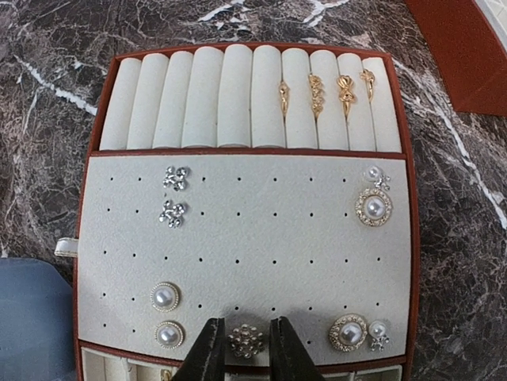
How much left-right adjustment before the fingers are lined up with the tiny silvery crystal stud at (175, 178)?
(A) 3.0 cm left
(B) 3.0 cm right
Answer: (A)
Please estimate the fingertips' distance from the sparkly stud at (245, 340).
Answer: 0.5 cm.
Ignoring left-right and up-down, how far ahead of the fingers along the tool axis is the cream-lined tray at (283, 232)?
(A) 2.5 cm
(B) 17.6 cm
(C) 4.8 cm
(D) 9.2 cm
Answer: (A)
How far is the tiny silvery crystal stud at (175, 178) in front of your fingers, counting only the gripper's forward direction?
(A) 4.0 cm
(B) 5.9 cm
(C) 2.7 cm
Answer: (A)
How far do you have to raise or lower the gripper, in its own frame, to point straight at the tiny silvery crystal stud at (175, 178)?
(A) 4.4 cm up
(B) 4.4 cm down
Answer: (A)
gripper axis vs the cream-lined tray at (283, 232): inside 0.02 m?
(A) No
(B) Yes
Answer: (A)
